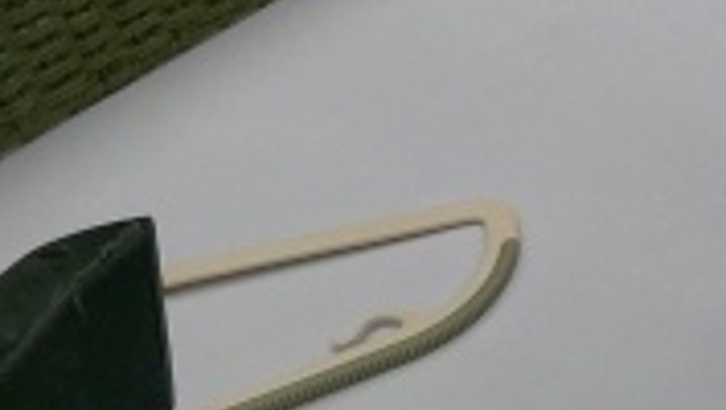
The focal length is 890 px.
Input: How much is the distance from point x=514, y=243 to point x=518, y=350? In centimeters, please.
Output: 4.9cm.
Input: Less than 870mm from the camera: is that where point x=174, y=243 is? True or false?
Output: True.
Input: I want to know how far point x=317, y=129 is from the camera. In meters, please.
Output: 0.417m.
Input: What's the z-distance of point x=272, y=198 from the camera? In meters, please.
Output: 0.382m.
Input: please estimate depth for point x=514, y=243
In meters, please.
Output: 0.320m.
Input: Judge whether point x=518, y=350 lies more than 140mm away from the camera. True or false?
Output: True.
